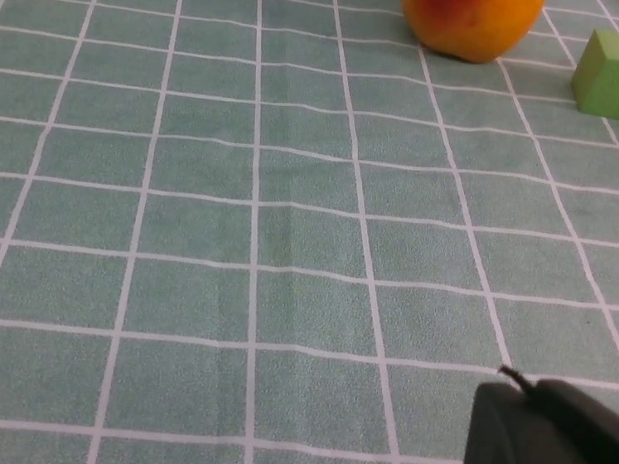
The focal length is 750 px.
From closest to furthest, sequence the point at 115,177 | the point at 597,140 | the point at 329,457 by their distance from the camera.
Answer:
the point at 329,457
the point at 115,177
the point at 597,140

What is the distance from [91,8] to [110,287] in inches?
8.31

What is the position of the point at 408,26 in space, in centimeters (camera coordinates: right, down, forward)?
(5.9, -12.5, 46.8)

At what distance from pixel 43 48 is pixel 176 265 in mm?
165

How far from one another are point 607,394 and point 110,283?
18.7cm

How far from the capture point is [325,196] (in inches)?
13.22

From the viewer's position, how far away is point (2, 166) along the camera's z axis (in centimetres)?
31.0

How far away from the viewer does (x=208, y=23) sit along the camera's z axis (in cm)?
42.7

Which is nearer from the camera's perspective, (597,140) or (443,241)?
(443,241)

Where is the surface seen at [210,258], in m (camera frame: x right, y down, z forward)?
(-0.039, 0.010, 0.295)

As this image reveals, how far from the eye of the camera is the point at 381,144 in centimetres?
37.4

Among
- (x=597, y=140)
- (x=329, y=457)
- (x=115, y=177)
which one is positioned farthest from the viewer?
(x=597, y=140)

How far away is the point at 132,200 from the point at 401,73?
0.187 m

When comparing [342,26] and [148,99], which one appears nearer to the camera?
[148,99]

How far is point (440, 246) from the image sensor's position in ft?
1.074

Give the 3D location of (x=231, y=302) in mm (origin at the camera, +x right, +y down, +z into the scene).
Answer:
(-29, 27, 281)

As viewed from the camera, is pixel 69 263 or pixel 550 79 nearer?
pixel 69 263

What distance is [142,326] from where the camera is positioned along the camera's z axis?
263 millimetres

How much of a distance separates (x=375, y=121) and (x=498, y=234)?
3.51 inches

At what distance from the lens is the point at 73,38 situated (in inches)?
15.38

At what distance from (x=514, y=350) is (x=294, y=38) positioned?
22.7cm

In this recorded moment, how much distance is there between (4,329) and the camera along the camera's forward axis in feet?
0.824

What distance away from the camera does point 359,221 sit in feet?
1.077
